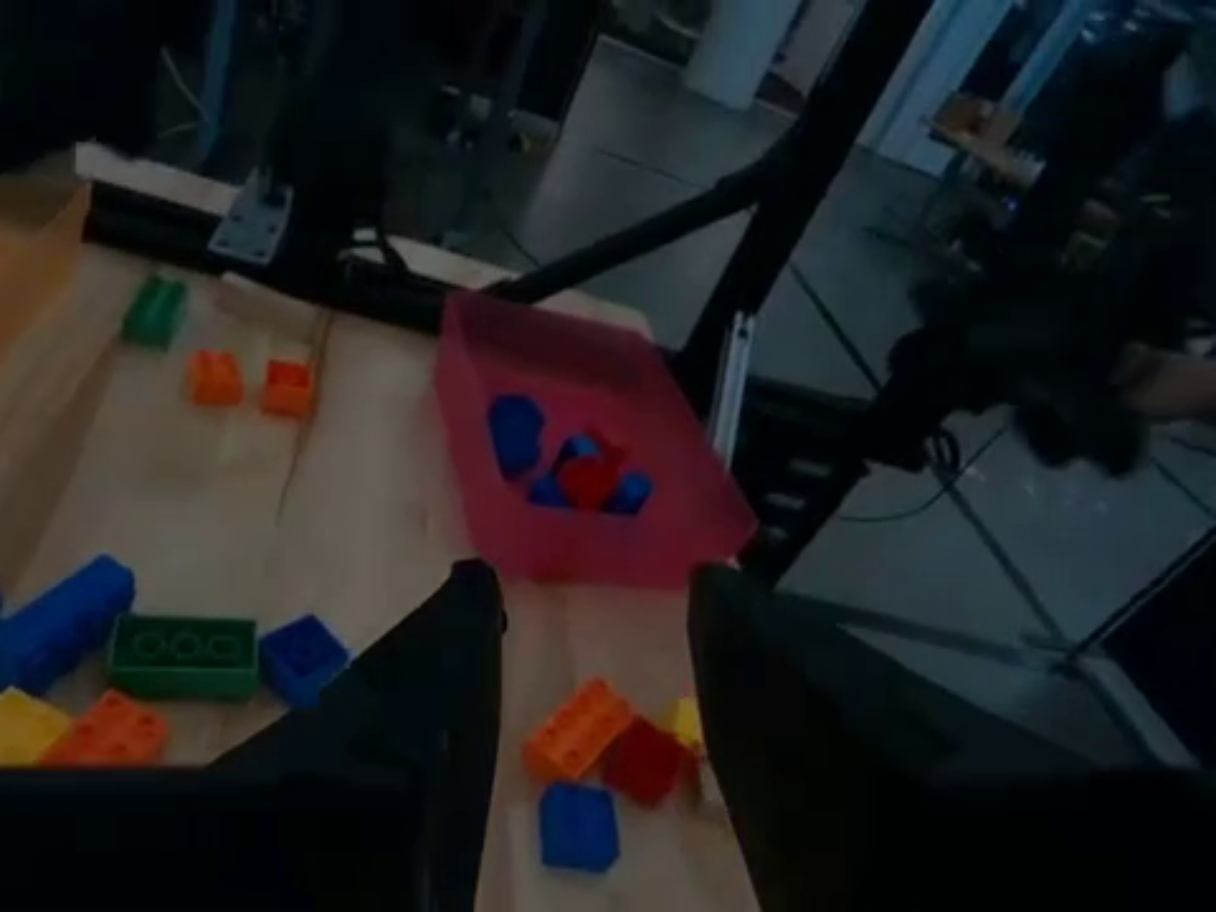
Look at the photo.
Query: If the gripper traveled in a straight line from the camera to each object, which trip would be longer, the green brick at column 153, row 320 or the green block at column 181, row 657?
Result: The green brick.
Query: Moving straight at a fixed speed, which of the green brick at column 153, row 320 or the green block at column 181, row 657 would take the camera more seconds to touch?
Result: The green brick.
